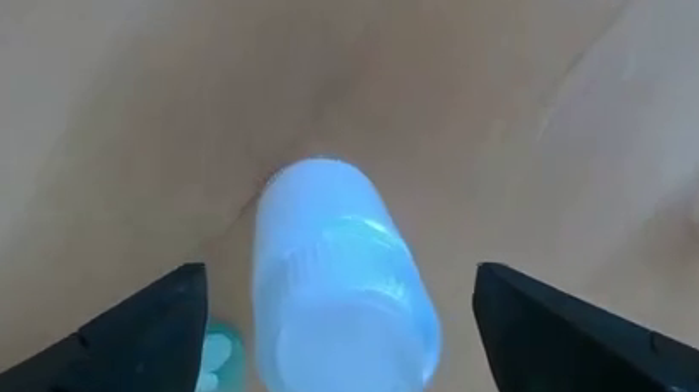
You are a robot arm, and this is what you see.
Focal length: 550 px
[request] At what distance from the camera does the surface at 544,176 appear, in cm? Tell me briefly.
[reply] From the viewpoint of this photo, the surface at 544,176 is 15.7cm away.
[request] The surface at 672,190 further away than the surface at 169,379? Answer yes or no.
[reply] Yes.
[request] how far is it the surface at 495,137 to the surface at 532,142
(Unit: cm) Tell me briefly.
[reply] The straight-line distance between the surface at 495,137 and the surface at 532,142 is 1.0cm.
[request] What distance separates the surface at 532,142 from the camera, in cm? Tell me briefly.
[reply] From where the picture was taken, the surface at 532,142 is about 15.3cm away.
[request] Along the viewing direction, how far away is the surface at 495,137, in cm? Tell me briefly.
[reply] Looking through the camera, the surface at 495,137 is about 15.1cm away.
